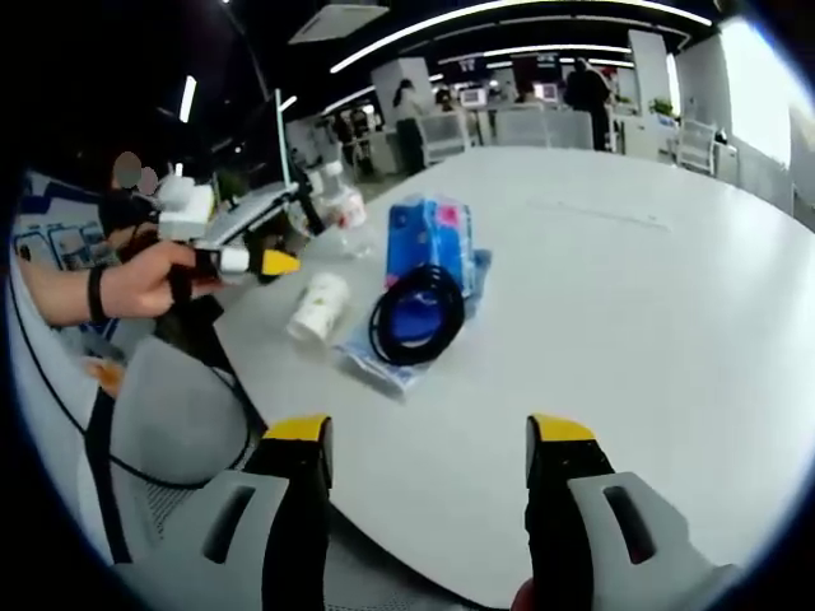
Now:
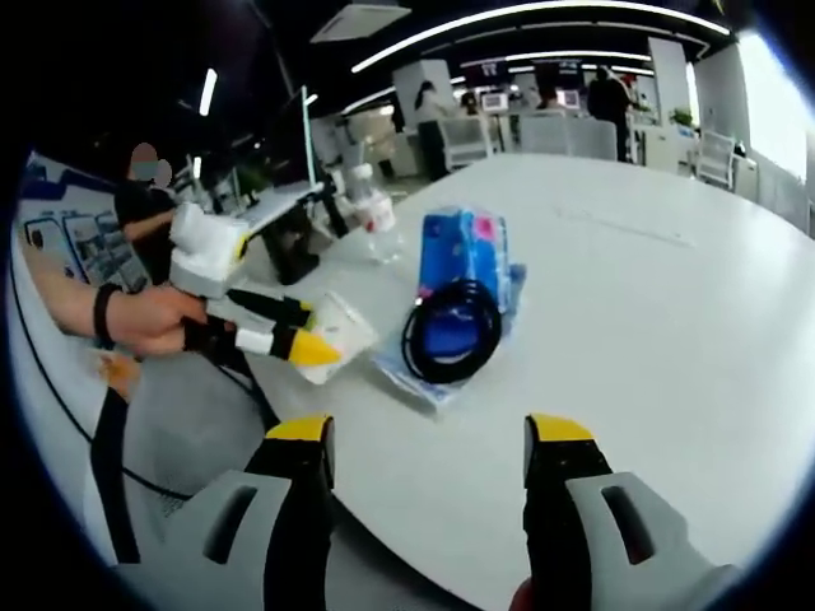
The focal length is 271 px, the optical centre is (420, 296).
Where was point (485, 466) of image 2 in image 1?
[451, 446]
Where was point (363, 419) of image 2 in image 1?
[334, 404]
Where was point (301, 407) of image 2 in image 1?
[277, 397]
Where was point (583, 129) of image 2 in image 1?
[560, 121]
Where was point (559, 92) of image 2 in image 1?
[537, 85]
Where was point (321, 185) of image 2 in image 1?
[296, 185]
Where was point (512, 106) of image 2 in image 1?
[491, 101]
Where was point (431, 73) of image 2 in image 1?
[409, 71]
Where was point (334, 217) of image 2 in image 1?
[311, 216]
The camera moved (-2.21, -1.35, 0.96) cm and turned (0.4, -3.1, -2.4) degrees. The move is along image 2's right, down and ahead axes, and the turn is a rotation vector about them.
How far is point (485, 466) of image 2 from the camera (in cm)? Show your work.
Same point in image 1: (451, 446)
Lens distortion: too large to triangulate
Depth ~ 18.3 cm
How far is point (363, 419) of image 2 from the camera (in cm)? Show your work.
Same point in image 1: (334, 404)
Lens distortion: too large to triangulate
Depth ~ 24.6 cm
